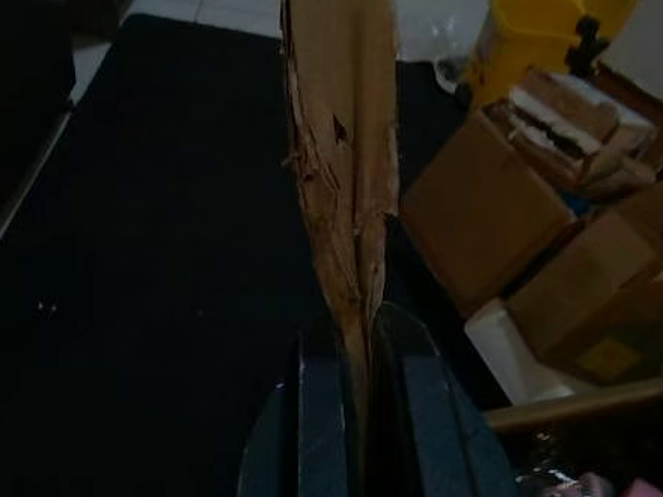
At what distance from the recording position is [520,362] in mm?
877

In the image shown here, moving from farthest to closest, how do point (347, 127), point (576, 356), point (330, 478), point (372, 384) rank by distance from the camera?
point (576, 356) → point (347, 127) → point (372, 384) → point (330, 478)

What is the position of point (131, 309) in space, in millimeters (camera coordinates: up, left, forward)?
(-95, 310, 947)

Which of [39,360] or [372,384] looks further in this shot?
[39,360]

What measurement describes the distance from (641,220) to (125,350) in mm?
780

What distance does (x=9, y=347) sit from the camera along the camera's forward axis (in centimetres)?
87.3

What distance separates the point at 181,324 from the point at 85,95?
59.2 cm

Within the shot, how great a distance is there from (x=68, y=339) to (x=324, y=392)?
913mm

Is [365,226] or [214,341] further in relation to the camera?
[214,341]

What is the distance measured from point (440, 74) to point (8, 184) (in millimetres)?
989

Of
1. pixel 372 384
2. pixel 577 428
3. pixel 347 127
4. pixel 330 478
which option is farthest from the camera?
pixel 577 428

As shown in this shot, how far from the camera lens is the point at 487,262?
930 mm

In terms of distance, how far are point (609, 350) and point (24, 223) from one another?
920 millimetres

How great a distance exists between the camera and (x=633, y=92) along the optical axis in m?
0.951

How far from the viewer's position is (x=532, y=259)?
2.901ft

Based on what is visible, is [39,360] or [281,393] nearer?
[281,393]

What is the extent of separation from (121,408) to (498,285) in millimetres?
566

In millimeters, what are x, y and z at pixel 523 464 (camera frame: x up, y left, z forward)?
(-191, -169, 553)

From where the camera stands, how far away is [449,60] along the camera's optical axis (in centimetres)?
152.5

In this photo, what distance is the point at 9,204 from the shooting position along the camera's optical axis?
1.025 metres

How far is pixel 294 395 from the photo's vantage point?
7.9 centimetres

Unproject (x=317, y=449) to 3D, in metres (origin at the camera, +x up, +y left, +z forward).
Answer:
(-0.023, 0.002, 0.069)

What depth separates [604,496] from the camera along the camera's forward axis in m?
0.532
